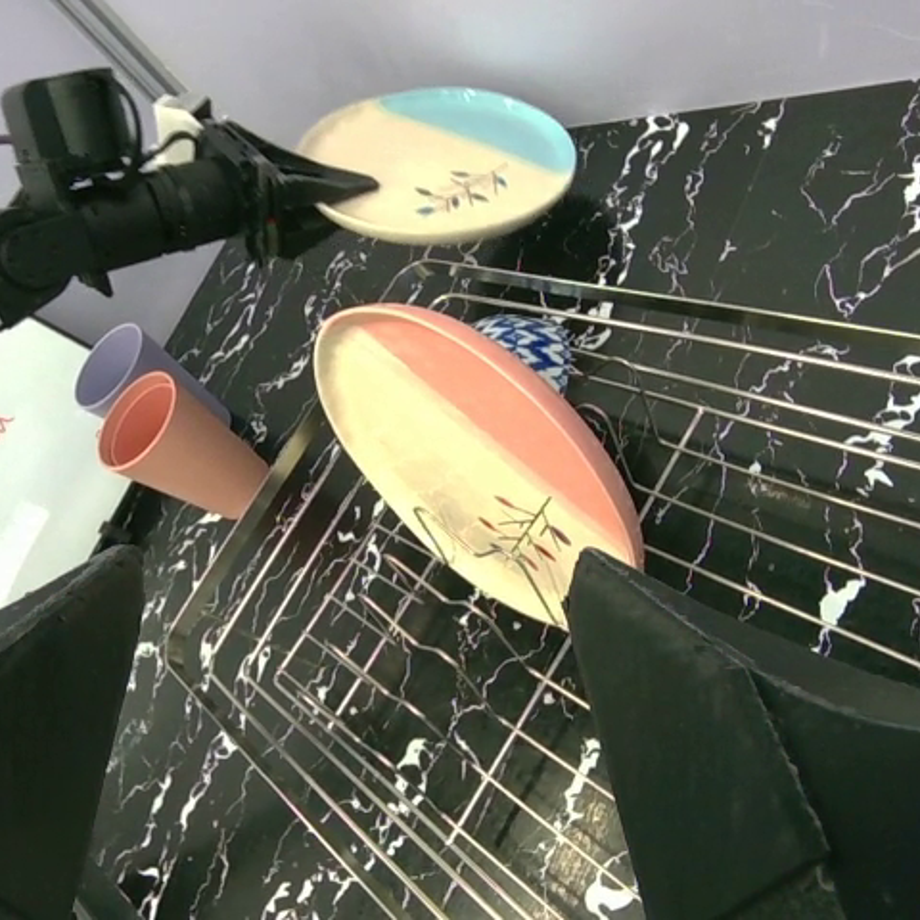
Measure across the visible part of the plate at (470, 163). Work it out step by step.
Actual size ~ 16.0 cm
Edges: (356, 171), (576, 158)
Apparent size = sqrt((576 - 356)**2 + (171 - 158)**2) = 220 px
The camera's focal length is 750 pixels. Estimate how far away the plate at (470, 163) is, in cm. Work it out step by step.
Depth = focal length * actual size / apparent size = 750 * 16.0 / 220 = 54.5 cm
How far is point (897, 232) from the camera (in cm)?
42.9
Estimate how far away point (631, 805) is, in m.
0.11
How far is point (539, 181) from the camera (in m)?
0.53
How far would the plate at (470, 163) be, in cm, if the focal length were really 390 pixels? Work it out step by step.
Depth = focal length * actual size / apparent size = 390 * 16.0 / 220 = 28.4 cm
